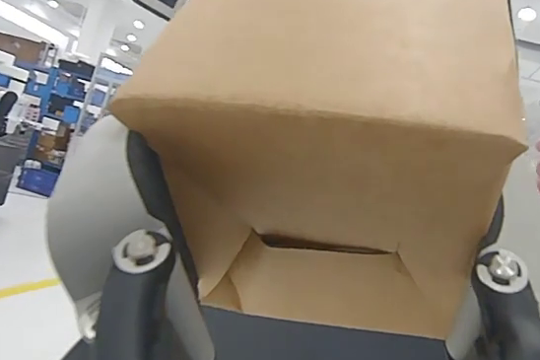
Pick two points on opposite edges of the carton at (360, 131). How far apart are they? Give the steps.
True span ~ 7.7 cm
Edges: (114, 101), (522, 152)
Apparent span = sqrt((522 - 114)**2 + (152 - 101)**2) = 411 px
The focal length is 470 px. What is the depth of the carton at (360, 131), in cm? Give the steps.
Depth = focal length * true span / apparent span = 470 * 7.7 / 411 = 8.8 cm
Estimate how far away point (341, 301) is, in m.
0.12
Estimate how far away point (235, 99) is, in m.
0.09
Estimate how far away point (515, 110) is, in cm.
8.7
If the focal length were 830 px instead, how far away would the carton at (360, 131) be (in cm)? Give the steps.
Depth = focal length * true span / apparent span = 830 * 7.7 / 411 = 15.5 cm
